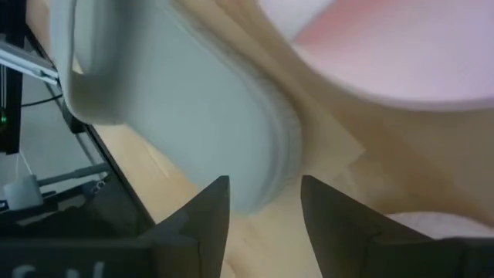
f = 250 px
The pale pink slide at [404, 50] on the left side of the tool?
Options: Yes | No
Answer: No
